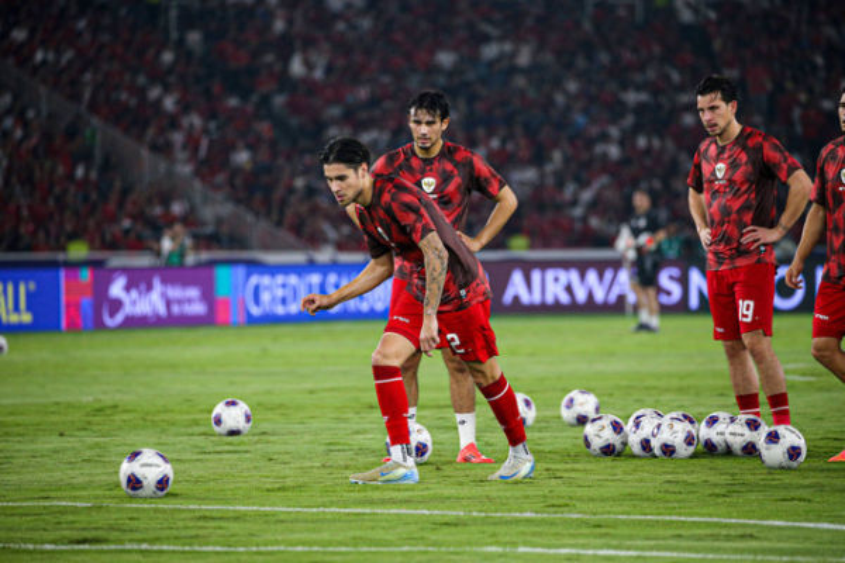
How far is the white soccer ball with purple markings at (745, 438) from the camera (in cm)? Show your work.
Edges: (745, 414), (745, 456)
Actual span ~ 31.5 cm
Span in pixels = 456 - 414 = 42 px
Focal length ~ 2370 px
Distance from the camera = focal length * actual span / span in pixels = 2370 * 31.5 / 42 = 1777.5 cm
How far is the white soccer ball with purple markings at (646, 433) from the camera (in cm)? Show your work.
Edges: (644, 416), (644, 457)
Actual span ~ 31.2 cm
Span in pixels = 457 - 416 = 41 px
Distance from the camera = focal length * actual span / span in pixels = 2370 * 31.2 / 41 = 1803.5 cm
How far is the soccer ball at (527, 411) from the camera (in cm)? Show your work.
Edges: (521, 392), (529, 426)
Actual span ~ 32.0 cm
Span in pixels = sqrt((529 - 521)**2 + (426 - 392)**2) = 35 px
Distance from the camera = focal length * actual span / span in pixels = 2370 * 32.0 / 35 = 2166.9 cm
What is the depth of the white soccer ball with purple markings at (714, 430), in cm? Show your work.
Edges: (717, 411), (717, 454)
Actual span ~ 32.7 cm
Span in pixels = 454 - 411 = 43 px
Distance from the camera = focal length * actual span / span in pixels = 2370 * 32.7 / 43 = 1802.3 cm
